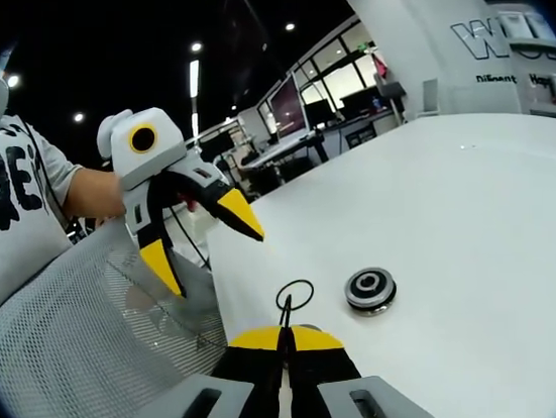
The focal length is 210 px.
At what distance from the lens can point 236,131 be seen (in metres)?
4.67

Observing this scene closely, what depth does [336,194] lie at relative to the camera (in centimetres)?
42.0

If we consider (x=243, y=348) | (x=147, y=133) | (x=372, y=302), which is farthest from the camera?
(x=147, y=133)

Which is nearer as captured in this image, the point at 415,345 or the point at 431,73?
the point at 415,345

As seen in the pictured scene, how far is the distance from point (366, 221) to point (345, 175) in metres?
0.26

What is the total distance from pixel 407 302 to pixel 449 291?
0.128 ft

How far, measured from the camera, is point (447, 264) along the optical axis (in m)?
0.15

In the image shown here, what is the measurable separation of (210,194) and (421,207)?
0.854 ft

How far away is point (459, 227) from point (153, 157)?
327 mm

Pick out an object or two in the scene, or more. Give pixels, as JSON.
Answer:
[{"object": "rubber ring", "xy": [294, 294]}]

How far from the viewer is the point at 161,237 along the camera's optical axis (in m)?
0.15

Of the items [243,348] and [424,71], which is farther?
[424,71]

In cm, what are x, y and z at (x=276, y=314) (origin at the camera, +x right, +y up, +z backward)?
(-0.2, -10.6, -19.7)

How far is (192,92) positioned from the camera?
294.9 centimetres

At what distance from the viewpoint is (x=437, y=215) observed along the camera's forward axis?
212 mm

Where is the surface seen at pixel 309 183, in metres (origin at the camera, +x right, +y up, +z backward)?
(0.086, 0.071, -0.581)

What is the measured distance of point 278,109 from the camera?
35.42 inches

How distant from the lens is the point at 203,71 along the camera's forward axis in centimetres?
278.9
